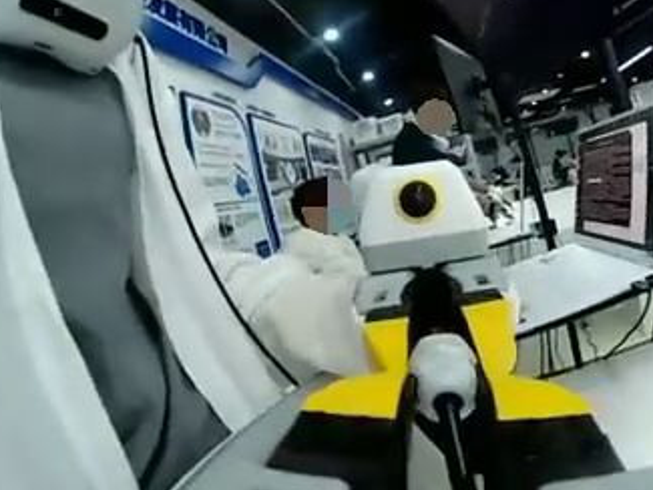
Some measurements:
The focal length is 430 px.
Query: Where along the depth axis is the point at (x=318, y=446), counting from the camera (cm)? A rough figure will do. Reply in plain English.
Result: Looking through the camera, the point at (x=318, y=446) is about 8 cm away.
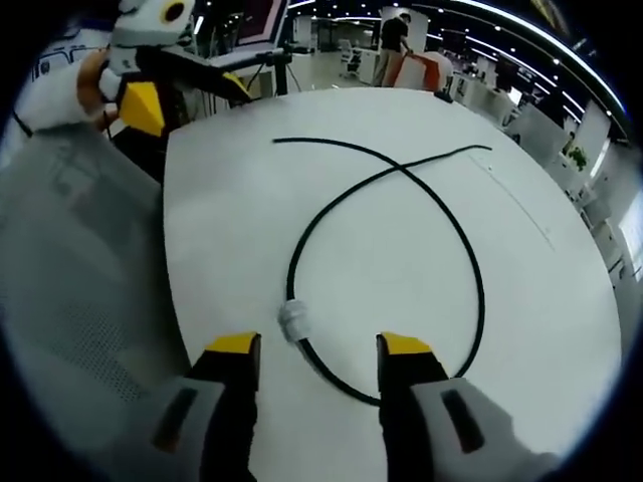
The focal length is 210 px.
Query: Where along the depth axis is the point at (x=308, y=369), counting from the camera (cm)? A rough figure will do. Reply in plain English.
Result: Looking through the camera, the point at (x=308, y=369) is about 14 cm away.
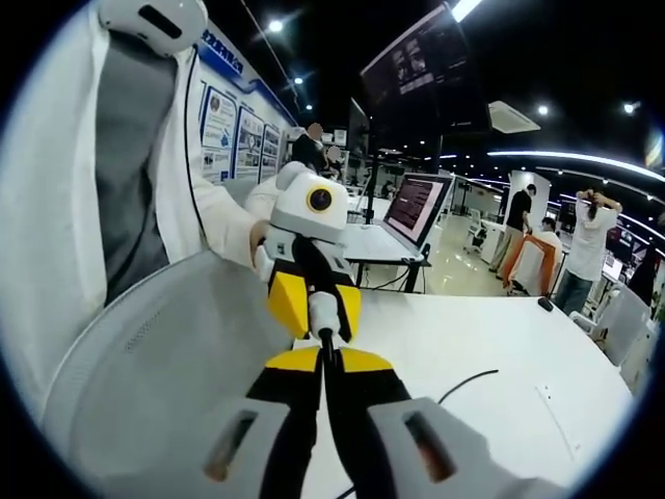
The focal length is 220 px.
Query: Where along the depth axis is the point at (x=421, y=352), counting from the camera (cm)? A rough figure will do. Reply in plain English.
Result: Looking through the camera, the point at (x=421, y=352) is about 42 cm away.
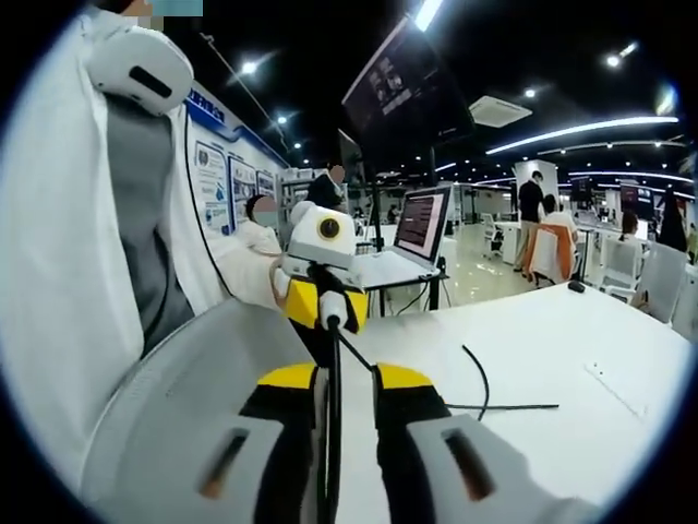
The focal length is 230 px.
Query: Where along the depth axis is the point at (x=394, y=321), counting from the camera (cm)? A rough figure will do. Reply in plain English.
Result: Looking through the camera, the point at (x=394, y=321) is about 66 cm away.
